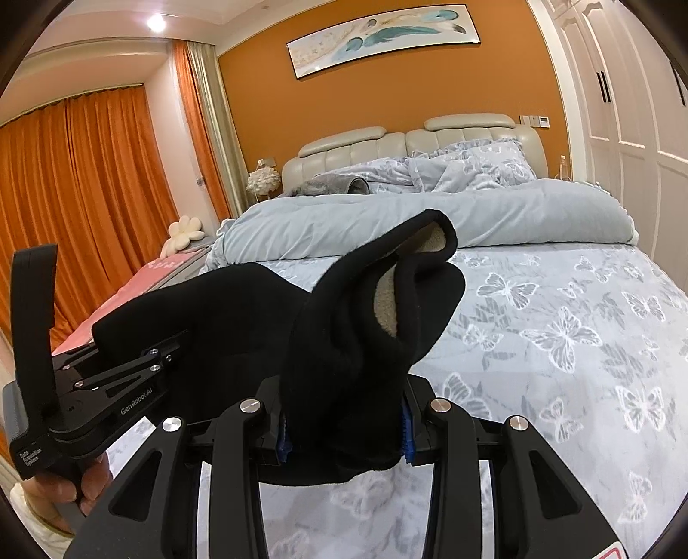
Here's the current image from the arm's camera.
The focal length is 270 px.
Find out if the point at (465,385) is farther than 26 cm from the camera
yes
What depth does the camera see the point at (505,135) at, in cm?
around 123.8 cm
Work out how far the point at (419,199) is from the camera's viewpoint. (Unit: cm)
around 86.1 cm
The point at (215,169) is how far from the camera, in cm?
around 176.7 cm
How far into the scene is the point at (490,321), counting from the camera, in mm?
around 455 mm
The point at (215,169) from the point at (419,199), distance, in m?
around 1.691 m
